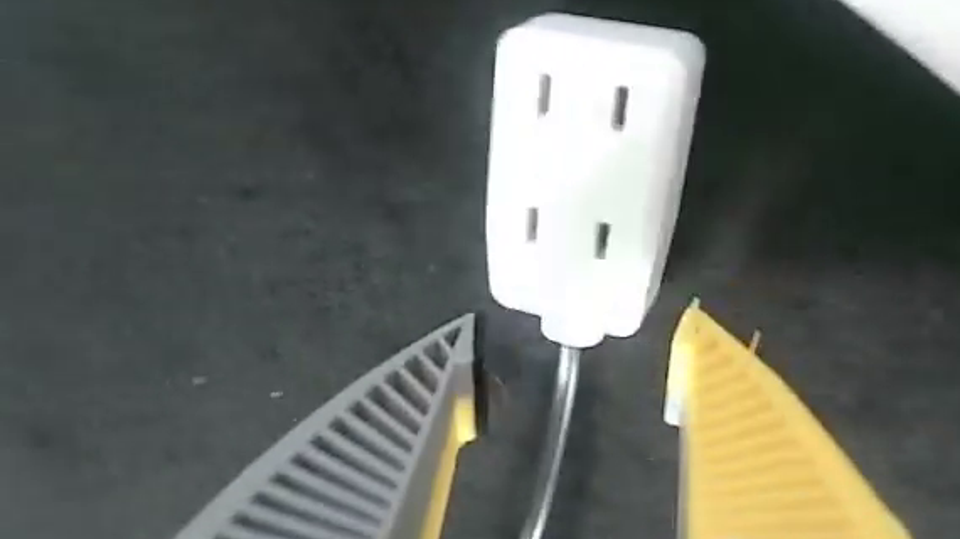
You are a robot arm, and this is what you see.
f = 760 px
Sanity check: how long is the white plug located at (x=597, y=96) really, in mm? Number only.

56

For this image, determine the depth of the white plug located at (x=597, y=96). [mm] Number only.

118

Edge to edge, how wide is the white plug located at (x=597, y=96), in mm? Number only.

32

